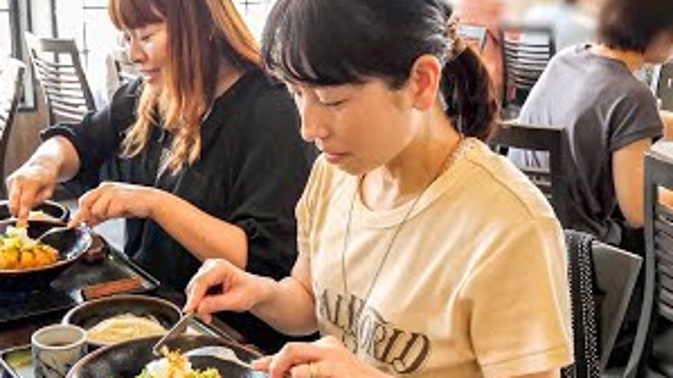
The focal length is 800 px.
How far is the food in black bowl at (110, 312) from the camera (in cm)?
141.8
